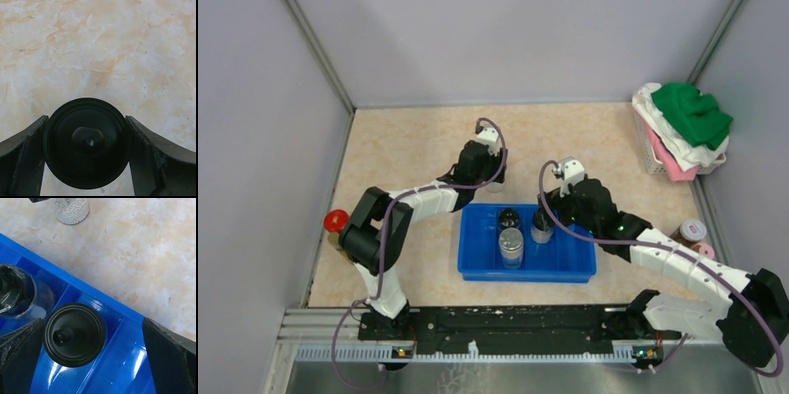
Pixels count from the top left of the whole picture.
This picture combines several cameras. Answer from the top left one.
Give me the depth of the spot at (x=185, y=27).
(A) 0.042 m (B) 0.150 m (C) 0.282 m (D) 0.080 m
(C)
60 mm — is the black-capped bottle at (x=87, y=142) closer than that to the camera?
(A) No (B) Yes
(A)
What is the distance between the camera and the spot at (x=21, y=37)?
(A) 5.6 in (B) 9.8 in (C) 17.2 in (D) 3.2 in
(B)
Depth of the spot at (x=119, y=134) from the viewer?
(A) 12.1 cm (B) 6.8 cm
(A)
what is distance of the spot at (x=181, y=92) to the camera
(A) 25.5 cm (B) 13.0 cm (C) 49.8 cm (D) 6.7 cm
(A)
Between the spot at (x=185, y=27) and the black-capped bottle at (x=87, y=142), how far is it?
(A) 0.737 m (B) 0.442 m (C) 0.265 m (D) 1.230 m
(C)
